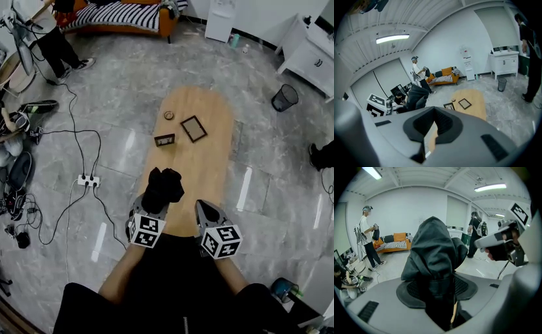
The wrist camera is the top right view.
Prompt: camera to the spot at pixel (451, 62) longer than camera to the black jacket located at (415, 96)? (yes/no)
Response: Yes.

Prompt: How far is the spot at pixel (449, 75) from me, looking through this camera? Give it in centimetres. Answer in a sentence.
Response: From the lens, the spot at pixel (449, 75) is about 199.2 cm away.

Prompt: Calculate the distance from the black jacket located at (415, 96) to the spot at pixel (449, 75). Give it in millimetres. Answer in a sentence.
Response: The spot at pixel (449, 75) lies at a distance from the black jacket located at (415, 96) of about 1973 mm.

